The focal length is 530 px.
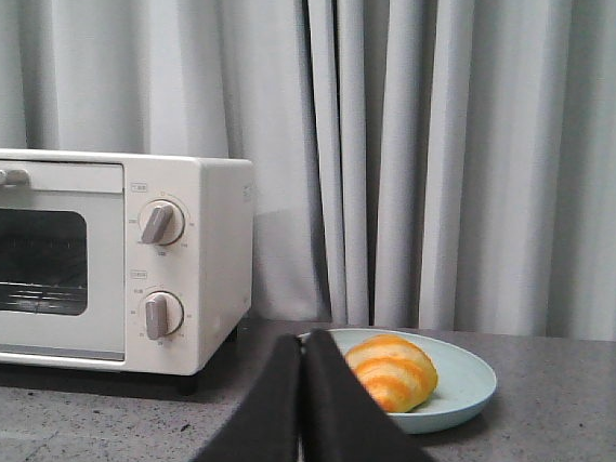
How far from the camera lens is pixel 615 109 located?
67.1 cm

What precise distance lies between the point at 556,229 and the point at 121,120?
60.5 centimetres

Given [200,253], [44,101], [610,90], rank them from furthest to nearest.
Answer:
[44,101] > [610,90] > [200,253]

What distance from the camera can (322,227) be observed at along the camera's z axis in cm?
73.6

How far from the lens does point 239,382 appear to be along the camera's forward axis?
49.7cm

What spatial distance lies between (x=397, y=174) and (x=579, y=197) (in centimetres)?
23.6

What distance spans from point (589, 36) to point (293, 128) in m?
0.39

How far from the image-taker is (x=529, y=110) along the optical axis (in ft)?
2.22

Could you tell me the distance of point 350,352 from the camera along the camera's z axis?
1.567ft

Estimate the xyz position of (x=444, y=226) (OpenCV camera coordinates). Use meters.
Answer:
(0.178, -0.006, 0.691)

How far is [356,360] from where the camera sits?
0.46 m

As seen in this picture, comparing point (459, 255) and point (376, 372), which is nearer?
point (376, 372)

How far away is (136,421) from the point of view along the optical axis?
1.359ft

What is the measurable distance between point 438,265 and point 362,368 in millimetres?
283

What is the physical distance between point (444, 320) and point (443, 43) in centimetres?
35.6

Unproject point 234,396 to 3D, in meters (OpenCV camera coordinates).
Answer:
(-0.065, 0.145, 0.466)

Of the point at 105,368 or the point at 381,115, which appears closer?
the point at 105,368

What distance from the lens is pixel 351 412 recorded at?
8.0 centimetres

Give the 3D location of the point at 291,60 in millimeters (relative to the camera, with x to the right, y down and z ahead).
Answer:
(-22, -229, 710)

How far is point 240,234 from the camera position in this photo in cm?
56.9

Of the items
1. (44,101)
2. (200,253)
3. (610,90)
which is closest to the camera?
(200,253)

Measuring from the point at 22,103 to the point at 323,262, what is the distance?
47.2 cm

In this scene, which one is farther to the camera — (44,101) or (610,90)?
(44,101)
